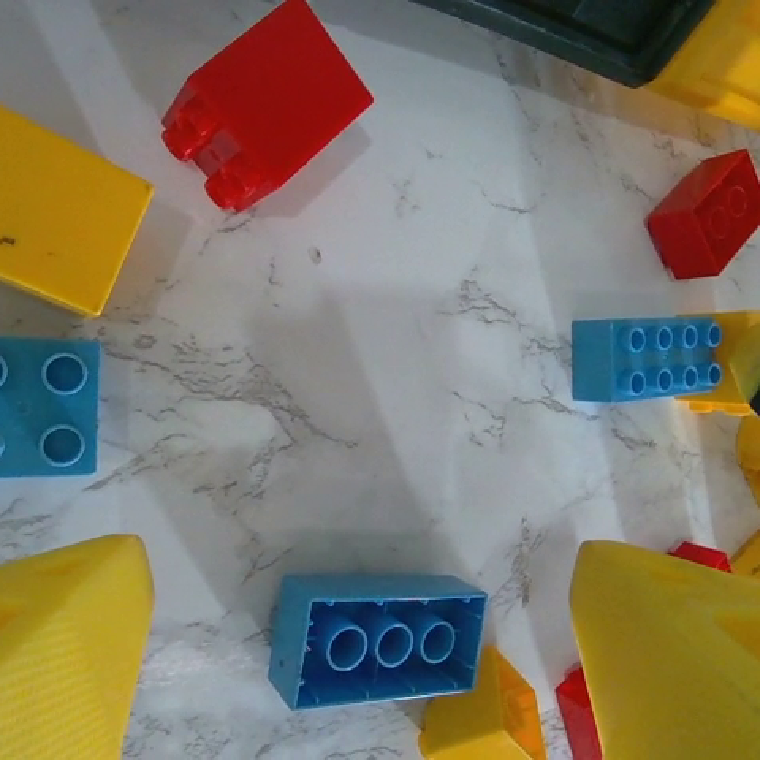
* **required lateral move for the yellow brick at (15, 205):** left
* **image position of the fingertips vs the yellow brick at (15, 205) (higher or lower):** lower
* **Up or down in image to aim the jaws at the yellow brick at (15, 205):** up
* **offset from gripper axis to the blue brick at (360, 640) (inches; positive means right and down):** 0.0, 3.2
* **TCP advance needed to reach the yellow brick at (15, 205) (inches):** 2.2
